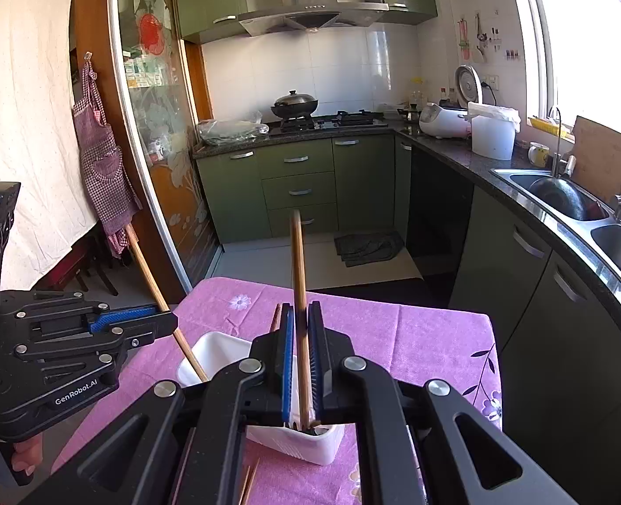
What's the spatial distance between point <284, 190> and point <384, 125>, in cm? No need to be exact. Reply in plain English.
The Euclidean distance from point <284, 190> to point <384, 125> measures 79 cm.
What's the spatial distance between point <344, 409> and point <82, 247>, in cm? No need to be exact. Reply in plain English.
The Euclidean distance from point <344, 409> to point <82, 247> measures 210 cm.
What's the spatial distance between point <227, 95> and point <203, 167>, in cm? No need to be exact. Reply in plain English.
The Euclidean distance from point <227, 95> to point <203, 167> measures 72 cm.
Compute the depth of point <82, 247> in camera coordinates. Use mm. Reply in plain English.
Relative to the camera, point <82, 247> sits at a depth of 1414 mm.
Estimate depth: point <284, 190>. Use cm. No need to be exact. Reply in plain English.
The depth of point <284, 190> is 173 cm.
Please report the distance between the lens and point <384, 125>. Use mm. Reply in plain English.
The distance from the camera to point <384, 125> is 1548 mm.
